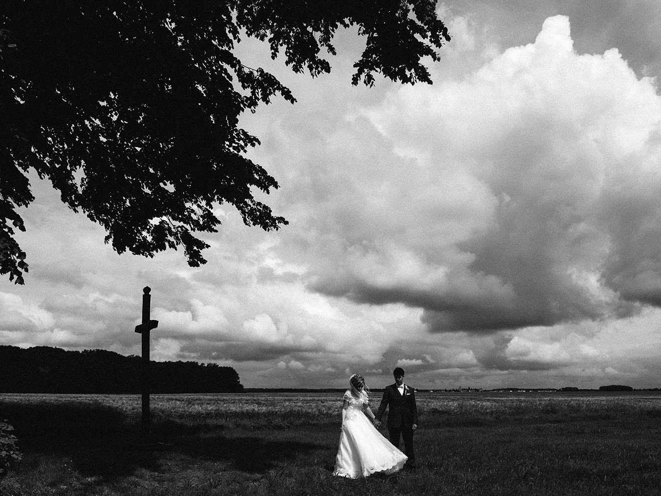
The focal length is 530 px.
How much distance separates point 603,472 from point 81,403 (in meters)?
28.1

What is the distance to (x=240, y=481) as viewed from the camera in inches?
434

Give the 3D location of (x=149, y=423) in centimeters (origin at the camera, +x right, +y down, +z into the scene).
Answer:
(-516, 499, 1509)

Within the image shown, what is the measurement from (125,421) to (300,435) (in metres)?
9.01

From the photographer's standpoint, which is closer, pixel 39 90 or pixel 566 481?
pixel 566 481

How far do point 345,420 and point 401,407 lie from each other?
4.80 ft

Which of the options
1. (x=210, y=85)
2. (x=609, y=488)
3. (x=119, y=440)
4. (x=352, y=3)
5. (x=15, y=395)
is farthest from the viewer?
(x=15, y=395)

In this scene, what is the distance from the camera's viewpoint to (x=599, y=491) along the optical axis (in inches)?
386

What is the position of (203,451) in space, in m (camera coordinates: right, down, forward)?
(-3.48, 5.56, 14.52)

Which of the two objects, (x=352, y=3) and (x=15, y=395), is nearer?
(x=352, y=3)

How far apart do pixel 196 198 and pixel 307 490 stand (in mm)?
9593

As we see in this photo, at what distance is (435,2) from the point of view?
12324mm

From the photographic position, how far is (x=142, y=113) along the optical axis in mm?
14750

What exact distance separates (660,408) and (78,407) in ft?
124

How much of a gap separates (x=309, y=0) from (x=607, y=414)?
34262 mm

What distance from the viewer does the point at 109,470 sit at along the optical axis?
1155cm

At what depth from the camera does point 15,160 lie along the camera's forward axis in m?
13.7

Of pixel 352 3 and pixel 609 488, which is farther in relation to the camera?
pixel 352 3

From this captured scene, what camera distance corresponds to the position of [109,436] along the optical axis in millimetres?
19035

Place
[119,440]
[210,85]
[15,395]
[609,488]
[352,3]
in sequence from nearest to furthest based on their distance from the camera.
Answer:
[609,488] < [352,3] < [210,85] < [119,440] < [15,395]

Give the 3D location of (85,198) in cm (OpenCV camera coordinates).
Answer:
(-764, -155, 1652)

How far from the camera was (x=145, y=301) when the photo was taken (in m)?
16.1

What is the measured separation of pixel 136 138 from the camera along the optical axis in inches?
598
